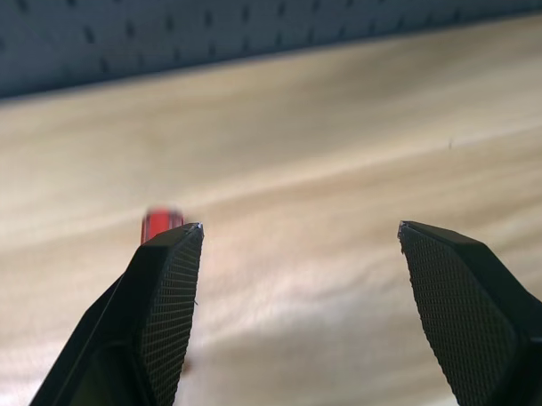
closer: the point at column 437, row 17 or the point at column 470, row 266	the point at column 470, row 266
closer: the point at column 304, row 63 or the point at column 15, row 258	the point at column 15, row 258
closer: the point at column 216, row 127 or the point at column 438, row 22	the point at column 216, row 127
